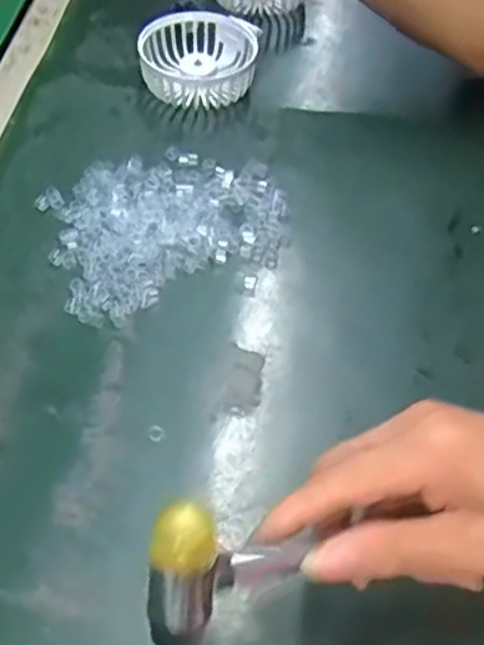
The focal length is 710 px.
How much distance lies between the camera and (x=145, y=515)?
366 millimetres

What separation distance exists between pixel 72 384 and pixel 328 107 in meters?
0.30

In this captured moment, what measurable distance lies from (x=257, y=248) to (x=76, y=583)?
9.33 inches

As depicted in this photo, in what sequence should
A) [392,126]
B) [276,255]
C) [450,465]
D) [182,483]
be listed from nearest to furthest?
[450,465] → [182,483] → [276,255] → [392,126]

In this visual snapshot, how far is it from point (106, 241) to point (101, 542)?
0.648 feet

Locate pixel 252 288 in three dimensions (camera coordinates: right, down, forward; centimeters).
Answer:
(0.7, -2.1, 45.4)

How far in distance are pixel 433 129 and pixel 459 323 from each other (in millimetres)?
179

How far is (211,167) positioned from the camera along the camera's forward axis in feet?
1.65

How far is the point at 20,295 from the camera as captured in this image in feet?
1.46

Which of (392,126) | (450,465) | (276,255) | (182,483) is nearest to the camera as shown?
(450,465)

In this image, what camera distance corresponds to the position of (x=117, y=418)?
0.40 m

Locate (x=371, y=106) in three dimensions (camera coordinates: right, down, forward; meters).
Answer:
(0.099, -0.165, 0.553)

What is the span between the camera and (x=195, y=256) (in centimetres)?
46.1

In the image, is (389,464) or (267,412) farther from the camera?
(267,412)

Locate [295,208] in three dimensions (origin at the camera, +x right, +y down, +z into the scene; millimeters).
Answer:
(36, -77, 486)

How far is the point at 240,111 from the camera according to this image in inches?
21.69

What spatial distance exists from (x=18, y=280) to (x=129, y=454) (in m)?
0.14

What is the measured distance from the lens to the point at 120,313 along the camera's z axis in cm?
43.7

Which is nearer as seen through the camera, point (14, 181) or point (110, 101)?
point (14, 181)

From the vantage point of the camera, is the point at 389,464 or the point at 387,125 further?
the point at 387,125

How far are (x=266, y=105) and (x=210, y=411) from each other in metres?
0.28

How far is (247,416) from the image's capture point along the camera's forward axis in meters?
0.40

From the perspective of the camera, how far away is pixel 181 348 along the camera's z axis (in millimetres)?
428
